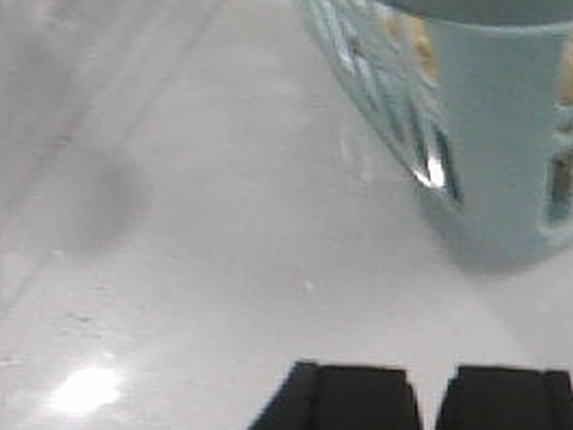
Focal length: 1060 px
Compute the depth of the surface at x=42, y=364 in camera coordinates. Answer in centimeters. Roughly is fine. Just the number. 42
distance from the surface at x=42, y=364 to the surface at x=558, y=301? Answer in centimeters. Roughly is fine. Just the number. 20
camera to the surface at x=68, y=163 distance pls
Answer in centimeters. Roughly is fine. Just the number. 47
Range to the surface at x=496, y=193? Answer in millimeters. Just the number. 355
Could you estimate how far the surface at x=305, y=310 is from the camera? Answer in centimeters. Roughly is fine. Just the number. 41
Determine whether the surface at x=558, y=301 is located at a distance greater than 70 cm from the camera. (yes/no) No.
